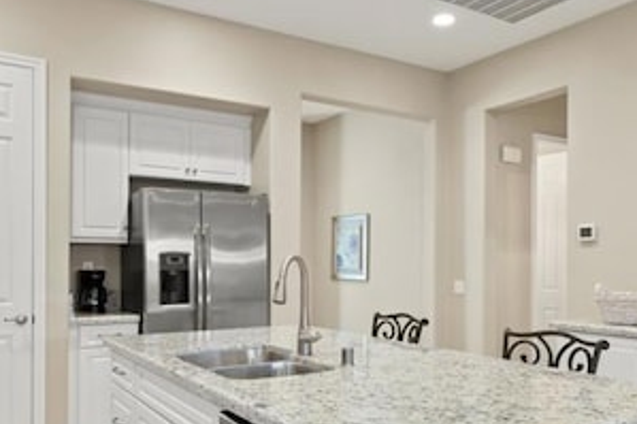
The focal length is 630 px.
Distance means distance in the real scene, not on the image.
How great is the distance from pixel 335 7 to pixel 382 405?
3.57m

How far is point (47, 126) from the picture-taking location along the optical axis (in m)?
3.96

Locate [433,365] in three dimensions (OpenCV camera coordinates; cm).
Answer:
(40, 53, 210)

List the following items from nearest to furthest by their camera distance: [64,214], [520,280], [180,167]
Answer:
[64,214]
[180,167]
[520,280]

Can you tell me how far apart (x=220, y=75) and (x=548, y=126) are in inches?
121

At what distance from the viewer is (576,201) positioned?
4567 mm

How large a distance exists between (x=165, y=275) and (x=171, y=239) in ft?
0.81

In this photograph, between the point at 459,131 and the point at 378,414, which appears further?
the point at 459,131

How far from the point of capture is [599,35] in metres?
4.53

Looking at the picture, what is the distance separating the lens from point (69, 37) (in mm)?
4125

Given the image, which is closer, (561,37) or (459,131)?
(561,37)

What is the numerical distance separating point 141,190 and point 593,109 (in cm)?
319

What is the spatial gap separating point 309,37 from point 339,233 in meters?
2.72

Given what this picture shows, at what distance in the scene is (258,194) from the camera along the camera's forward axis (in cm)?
474

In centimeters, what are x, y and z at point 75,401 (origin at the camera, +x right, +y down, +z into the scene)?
(-155, 122, 389)

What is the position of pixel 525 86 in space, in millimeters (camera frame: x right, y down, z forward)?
(1626, -963, 5076)

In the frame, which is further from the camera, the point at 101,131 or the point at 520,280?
the point at 520,280

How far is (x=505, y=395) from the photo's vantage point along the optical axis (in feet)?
5.28

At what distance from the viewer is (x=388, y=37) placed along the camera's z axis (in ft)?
16.7

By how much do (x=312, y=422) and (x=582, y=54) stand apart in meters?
4.14

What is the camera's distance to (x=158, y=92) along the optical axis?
4.46m

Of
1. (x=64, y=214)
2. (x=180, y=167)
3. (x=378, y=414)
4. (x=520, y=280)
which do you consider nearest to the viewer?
(x=378, y=414)

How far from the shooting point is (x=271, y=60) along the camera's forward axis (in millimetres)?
4910
